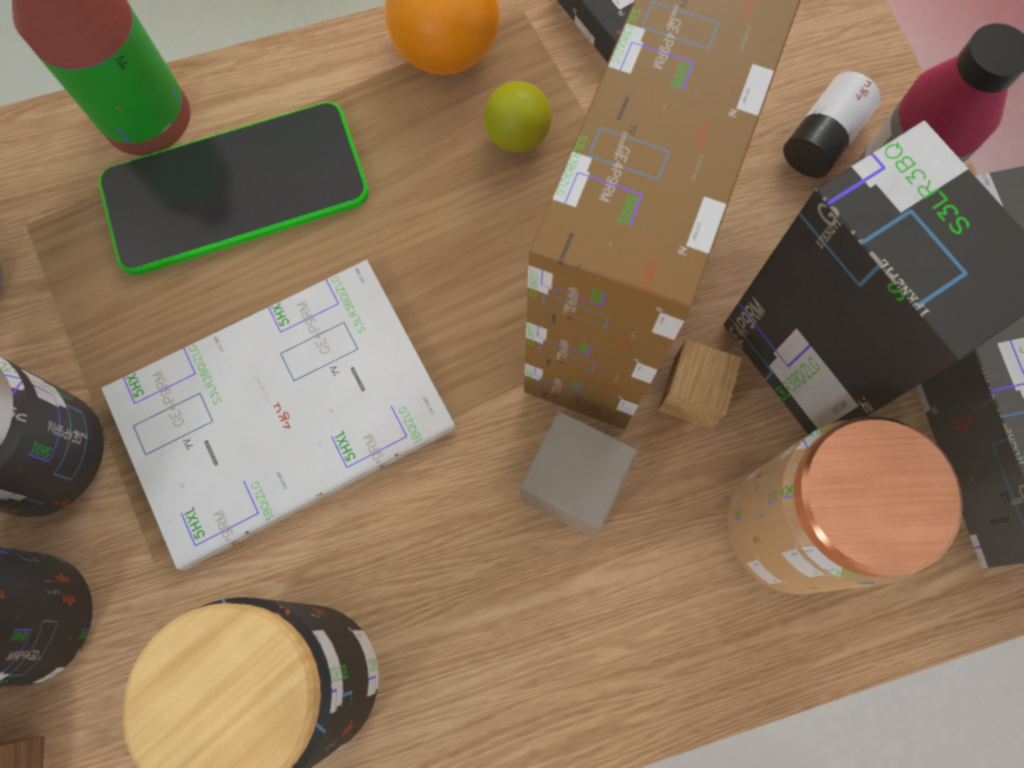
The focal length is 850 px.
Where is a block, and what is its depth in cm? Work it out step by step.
Location: (577, 474)
Opposite edges: (537, 454), (617, 494)
Span in the image = sqrt((617 - 537)**2 + (494 - 454)**2) = 89 px
True span ~ 4.7 cm
Distance from the camera = focal length * true span / span in the image = 850 * 4.7 / 89 = 44.9 cm
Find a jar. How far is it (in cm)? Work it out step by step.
Location: (847, 509)
Opposite edges: (832, 423), (855, 587)
Span in the image = sqrt((855 - 832)**2 + (587 - 423)**2) = 166 px
True span ~ 7.2 cm
Distance from the camera = focal length * true span / span in the image = 850 * 7.2 / 166 = 36.9 cm
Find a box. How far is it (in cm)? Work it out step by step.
Location: (881, 283)
Opposite edges: (814, 191), (939, 372)
Span in the image = sqrt((939 - 814)**2 + (372 - 191)**2) = 220 px
True span ~ 9.2 cm
Distance from the camera = focal length * true span / span in the image = 850 * 9.2 / 220 = 35.5 cm
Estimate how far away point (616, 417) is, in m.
0.48
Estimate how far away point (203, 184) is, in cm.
53.7
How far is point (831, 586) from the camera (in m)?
0.40
